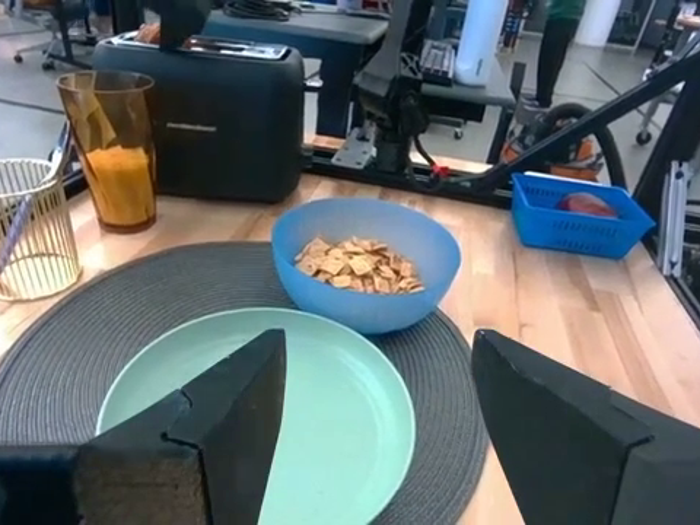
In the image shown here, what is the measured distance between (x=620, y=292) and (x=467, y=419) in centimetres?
29.2

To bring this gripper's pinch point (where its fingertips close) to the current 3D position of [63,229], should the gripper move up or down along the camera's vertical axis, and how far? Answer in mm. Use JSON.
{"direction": "up", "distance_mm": 50}

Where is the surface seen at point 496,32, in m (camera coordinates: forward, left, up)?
(1.096, -0.337, 0.529)

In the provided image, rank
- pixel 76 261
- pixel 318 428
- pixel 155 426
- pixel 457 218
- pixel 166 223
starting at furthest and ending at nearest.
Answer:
1. pixel 457 218
2. pixel 166 223
3. pixel 76 261
4. pixel 318 428
5. pixel 155 426

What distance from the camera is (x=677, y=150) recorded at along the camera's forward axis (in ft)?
2.115

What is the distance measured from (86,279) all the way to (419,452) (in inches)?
13.61

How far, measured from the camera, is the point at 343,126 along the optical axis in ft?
3.835

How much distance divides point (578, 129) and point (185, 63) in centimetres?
51.8

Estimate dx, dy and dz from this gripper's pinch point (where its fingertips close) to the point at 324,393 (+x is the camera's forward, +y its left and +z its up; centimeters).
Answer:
(23.7, 2.6, -7.6)

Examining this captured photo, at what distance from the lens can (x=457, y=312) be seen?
46.7cm

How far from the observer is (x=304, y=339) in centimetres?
38.0

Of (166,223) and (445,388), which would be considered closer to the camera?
(445,388)

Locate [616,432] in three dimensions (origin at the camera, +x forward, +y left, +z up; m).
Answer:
(0.062, -0.035, -0.022)

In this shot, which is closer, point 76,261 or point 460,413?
point 460,413

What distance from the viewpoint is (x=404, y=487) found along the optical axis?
0.298 meters

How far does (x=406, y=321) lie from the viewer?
402 mm

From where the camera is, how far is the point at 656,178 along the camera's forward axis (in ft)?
2.185

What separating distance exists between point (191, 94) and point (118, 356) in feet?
1.024

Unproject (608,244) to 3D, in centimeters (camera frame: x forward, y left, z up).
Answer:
(58.0, -31.5, 2.2)

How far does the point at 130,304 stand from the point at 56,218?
3.92 inches

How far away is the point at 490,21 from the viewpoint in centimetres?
107.0

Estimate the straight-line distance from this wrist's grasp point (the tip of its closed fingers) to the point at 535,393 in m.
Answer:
0.039

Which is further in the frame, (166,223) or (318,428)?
(166,223)

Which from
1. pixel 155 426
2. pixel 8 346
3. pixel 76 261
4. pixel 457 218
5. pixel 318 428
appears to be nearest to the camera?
pixel 155 426

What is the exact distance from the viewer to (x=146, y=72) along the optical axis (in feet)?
1.704

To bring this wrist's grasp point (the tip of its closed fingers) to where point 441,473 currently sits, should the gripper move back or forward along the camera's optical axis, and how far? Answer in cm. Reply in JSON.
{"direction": "forward", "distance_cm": 20.1}

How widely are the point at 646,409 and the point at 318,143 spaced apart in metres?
0.805
